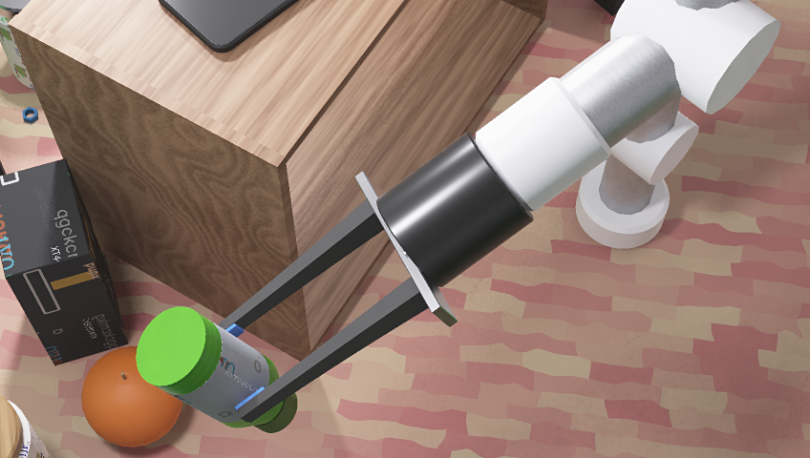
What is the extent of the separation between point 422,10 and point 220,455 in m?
0.470

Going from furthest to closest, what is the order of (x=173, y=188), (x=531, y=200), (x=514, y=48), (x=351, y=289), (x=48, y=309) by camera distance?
1. (x=514, y=48)
2. (x=351, y=289)
3. (x=48, y=309)
4. (x=173, y=188)
5. (x=531, y=200)

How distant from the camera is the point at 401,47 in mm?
1254

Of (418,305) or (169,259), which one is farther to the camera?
(169,259)

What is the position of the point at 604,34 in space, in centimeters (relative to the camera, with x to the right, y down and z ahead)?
(18.9, -18.5, 127.4)

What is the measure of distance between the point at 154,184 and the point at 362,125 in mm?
286

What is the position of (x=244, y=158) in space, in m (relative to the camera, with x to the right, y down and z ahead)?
(-0.102, -0.045, 0.851)

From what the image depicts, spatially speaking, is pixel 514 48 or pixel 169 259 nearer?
pixel 169 259

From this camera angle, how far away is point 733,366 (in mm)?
1110

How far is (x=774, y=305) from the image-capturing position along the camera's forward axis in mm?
1138

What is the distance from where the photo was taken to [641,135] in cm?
102.8

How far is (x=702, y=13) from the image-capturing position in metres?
0.668

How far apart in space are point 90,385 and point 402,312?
41.2 cm

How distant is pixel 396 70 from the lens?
1.241 m

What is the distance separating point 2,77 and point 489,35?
45.5cm

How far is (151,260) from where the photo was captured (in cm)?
111.1

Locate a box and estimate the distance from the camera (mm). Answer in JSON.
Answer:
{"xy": [57, 263], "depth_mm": 970}

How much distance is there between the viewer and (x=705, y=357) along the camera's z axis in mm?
1114
